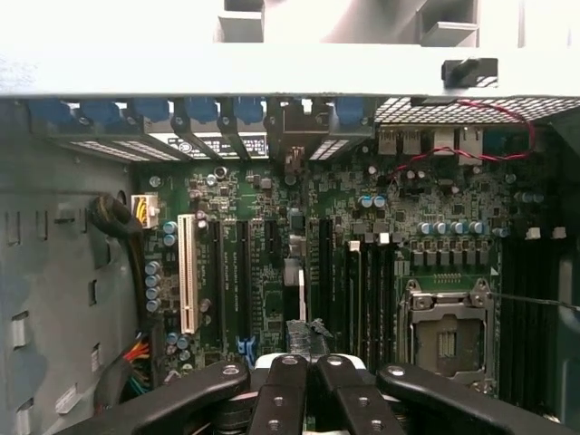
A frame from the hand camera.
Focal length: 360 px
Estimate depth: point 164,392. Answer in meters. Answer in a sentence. The depth of point 164,392 is 0.089m.
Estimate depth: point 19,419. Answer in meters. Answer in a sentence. The depth of point 19,419 is 0.146m.
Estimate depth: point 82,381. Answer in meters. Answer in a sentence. The depth of point 82,381 is 0.195m.
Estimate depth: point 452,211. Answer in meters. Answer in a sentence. The depth of point 452,211 is 0.274m.
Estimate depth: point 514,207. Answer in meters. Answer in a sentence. The depth of point 514,207 is 0.276m.
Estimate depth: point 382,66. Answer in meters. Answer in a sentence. The depth of point 382,66 is 0.117m.
